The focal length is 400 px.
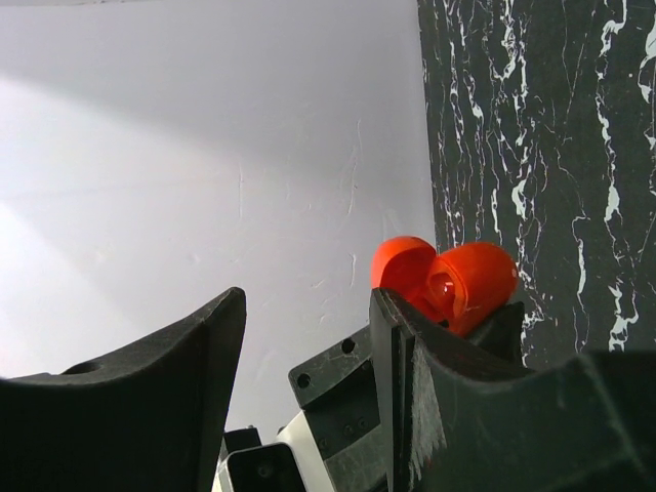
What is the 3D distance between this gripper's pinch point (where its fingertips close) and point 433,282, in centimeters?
4.7

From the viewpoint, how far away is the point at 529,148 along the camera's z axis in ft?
1.329

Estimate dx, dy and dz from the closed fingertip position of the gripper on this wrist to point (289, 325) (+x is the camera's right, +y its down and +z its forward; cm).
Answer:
(-6.1, 11.6, 55.8)

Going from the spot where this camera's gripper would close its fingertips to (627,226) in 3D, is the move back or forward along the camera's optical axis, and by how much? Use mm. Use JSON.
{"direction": "forward", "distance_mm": 147}

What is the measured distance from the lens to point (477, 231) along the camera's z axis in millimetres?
537

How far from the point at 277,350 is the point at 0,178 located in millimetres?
527

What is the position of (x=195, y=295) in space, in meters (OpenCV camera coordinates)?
(-0.228, 0.078, 0.686)

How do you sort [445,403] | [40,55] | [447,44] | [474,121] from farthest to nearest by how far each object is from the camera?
[40,55], [447,44], [474,121], [445,403]

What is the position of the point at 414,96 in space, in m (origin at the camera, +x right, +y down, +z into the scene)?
(0.149, -0.265, 0.697)

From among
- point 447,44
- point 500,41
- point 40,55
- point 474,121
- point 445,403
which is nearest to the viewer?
point 445,403

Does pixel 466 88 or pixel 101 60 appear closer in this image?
pixel 466 88

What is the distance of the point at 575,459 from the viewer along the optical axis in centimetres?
3.8

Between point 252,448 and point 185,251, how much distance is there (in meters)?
0.517

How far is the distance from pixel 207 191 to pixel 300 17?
1.084ft

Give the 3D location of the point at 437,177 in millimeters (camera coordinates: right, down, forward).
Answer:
(177, -117, 657)

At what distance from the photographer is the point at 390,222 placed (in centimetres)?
71.2

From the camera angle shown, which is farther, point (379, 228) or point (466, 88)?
point (379, 228)

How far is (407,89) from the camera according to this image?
0.697 m

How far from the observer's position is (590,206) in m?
0.330

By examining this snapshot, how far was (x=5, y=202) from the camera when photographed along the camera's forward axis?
0.641 meters

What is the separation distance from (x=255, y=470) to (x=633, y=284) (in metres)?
0.293

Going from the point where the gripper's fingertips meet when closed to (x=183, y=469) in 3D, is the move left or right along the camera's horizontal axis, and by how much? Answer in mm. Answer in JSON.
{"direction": "left", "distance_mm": 21}

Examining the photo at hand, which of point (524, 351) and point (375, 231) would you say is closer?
point (524, 351)

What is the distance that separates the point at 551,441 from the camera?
0.041 m

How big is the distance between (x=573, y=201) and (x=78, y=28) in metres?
0.744

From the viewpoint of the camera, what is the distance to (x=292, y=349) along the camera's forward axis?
2.333 ft

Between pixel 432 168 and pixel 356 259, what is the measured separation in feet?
0.659
